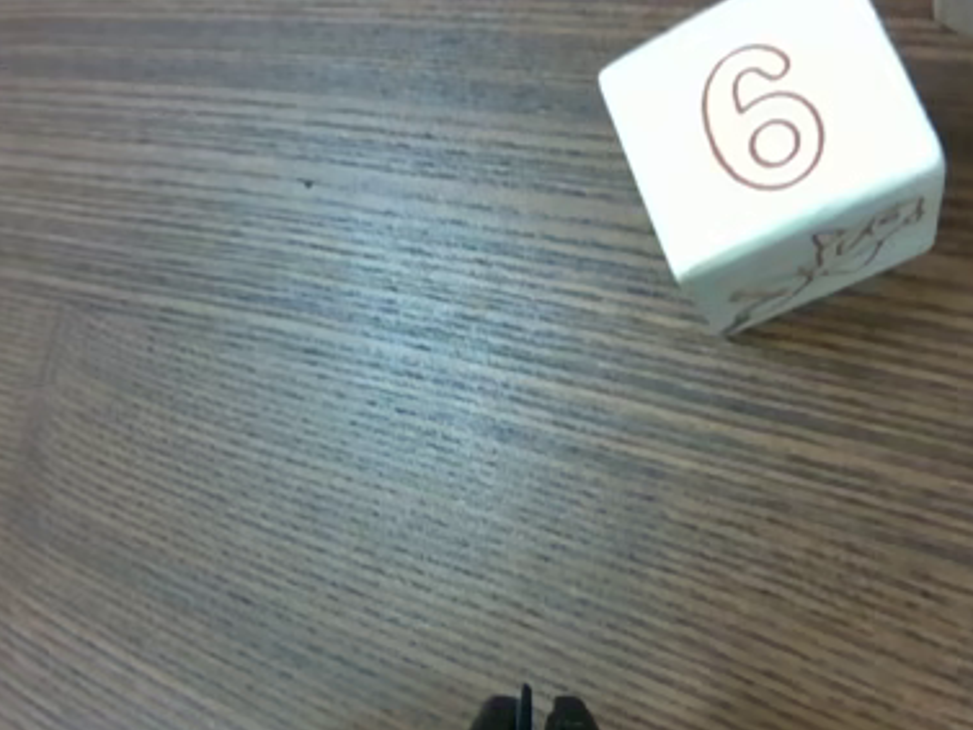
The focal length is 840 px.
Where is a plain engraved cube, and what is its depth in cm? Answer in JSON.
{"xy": [778, 135], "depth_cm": 9.2}
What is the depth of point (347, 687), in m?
0.140
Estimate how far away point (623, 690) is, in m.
0.122
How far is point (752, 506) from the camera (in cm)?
11.8
